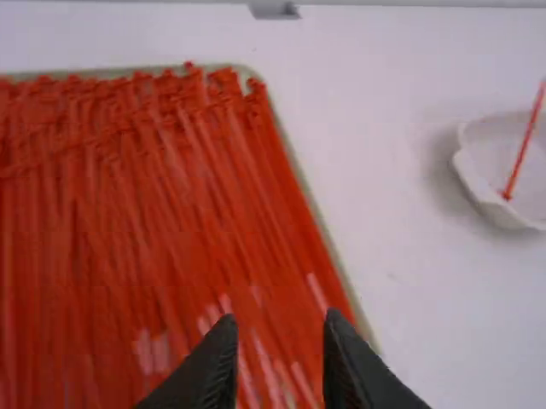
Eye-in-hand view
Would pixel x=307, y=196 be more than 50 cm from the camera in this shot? no
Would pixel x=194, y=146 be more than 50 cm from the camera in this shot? no
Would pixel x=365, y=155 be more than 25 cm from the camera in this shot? yes
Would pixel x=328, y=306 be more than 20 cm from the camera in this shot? yes
